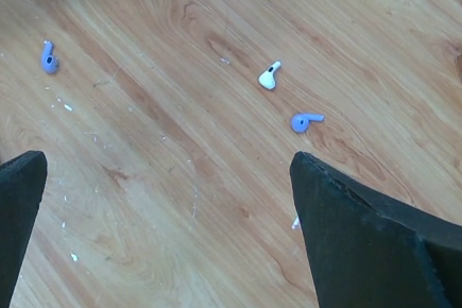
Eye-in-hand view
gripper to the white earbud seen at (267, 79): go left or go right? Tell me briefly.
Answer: Compared with the jaws, the white earbud seen at (267, 79) is off to the right.
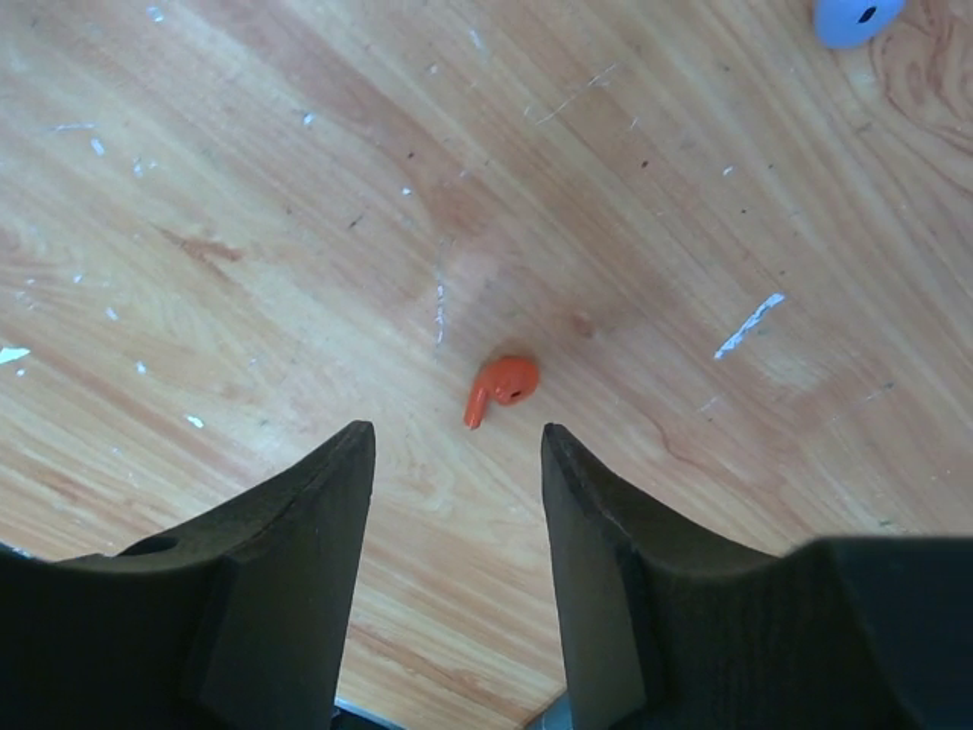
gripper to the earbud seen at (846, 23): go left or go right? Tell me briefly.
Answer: Compared with the jaws, the earbud seen at (846, 23) is off to the right.
